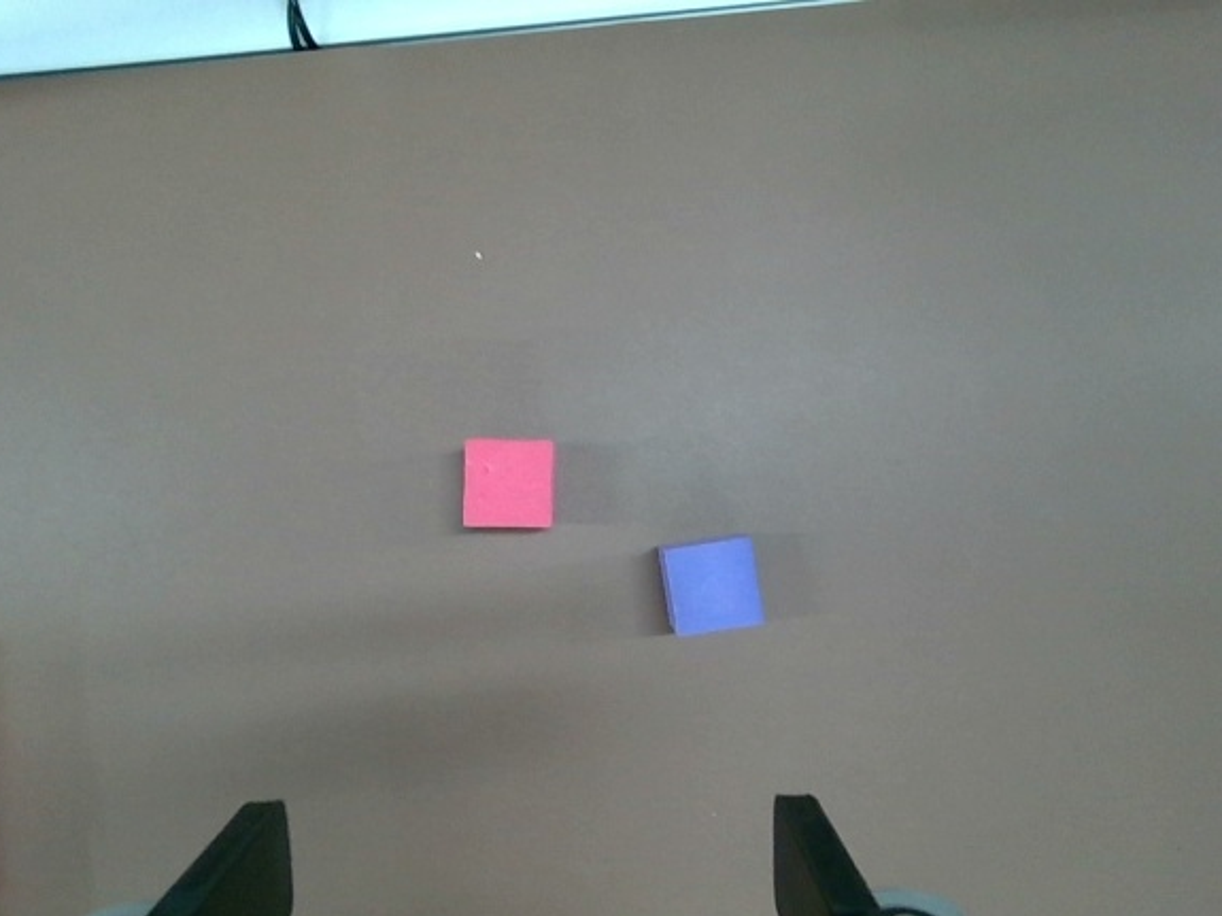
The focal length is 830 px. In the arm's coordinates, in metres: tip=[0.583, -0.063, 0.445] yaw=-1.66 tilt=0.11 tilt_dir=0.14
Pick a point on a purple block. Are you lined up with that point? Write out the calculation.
Purple block: pixel (713, 585)
Where the gripper would land: (583, 589)
Offset right in the image ≈ 0.088 m
Offset up in the image ≈ 0.008 m
Image right, in the arm's axes = (cos(yaw), sin(yaw)) = (cos(-1.66), sin(-1.66)) = (-0.089, -0.996)
Image up, in the arm's axes = (-sin(yaw), cos(yaw)) = (0.996, -0.089)
Move = offset right × image right + offset up × image up = 0.088 × (-0.089, -0.996) + 0.008 × (0.996, -0.089) = (0.000, -0.088) m
New position = tip + move = (0.583, -0.063) + (0.000, -0.088) = (0.583, -0.151) m
Length of the move = √(0.000² + (-0.088)²) = 0.088 m
Lined up (within 0.02 m)? 0.088 ≥ 0.02, so no
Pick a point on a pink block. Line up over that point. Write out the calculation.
Pink block: pixel (508, 472)
Where the gripper would land: (583, 589)
Offset right in the image ≈ -0.048 m
Offset up in the image ≈ 0.085 m
Image right, in the arm's axes = (cos(yaw), sin(yaw)) = (cos(-1.66), sin(-1.66)) = (-0.089, -0.996)
Image up, in the arm's axes = (-sin(yaw), cos(yaw)) = (0.996, -0.089)
Move = offset right × image right + offset up × image up = -0.048 × (-0.089, -0.996) + 0.085 × (0.996, -0.089) = (0.089, 0.040) m
New position = tip + move = (0.583, -0.063) + (0.089, 0.040) = (0.672, -0.023) m
Length of the move = √(0.089² + 0.040²) = 0.098 m
Lined up before moving (within 0.02 m)? 0.098 ≥ 0.02, so no
